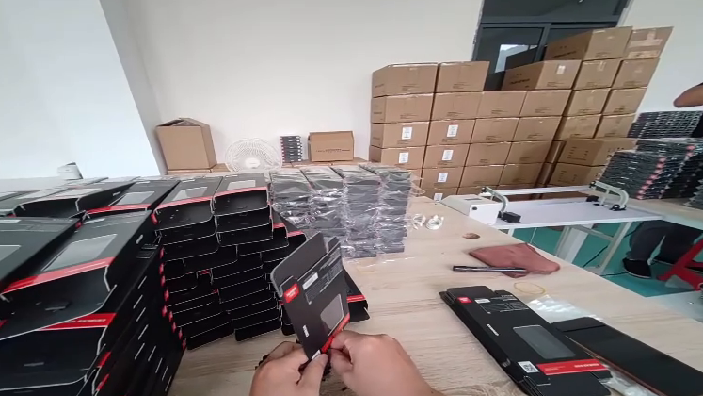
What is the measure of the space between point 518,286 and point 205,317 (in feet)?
1.965

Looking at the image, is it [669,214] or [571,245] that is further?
[571,245]

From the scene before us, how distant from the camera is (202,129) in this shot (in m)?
2.134

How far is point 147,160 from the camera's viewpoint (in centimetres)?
203.7

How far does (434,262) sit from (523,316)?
0.840ft

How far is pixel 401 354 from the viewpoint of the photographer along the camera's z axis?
0.298 metres

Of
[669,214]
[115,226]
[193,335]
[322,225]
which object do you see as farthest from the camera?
[669,214]

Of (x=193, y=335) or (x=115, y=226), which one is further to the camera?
(x=193, y=335)

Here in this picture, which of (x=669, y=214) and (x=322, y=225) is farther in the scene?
(x=669, y=214)

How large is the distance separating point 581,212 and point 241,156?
158.5cm

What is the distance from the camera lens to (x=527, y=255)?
0.757m

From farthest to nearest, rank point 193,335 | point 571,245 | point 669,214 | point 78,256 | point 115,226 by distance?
point 571,245 → point 669,214 → point 193,335 → point 115,226 → point 78,256

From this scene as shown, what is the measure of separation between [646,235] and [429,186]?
4.616 feet

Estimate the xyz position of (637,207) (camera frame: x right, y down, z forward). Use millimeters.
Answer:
(1085, 66, 1328)

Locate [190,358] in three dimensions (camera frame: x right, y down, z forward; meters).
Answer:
(-0.244, 0.320, 0.380)

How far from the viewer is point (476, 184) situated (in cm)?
278.5

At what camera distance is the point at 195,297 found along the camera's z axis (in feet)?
1.335

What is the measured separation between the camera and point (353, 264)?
698mm

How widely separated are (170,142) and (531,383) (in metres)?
2.448

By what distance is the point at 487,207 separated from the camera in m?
1.140

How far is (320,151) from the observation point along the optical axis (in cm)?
244.0

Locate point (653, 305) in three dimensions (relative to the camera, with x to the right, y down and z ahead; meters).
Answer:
(0.551, 0.269, 0.596)

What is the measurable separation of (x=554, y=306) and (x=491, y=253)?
24.2cm
